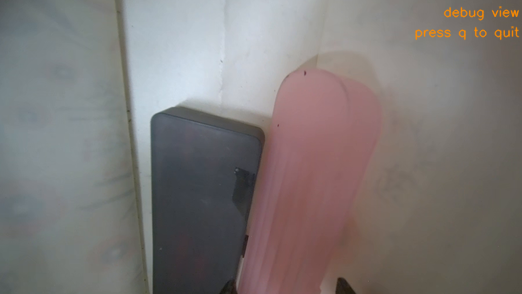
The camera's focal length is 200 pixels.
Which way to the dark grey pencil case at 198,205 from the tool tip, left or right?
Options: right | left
left
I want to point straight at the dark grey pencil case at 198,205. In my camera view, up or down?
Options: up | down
up
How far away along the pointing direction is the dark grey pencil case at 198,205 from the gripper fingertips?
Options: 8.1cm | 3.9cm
3.9cm
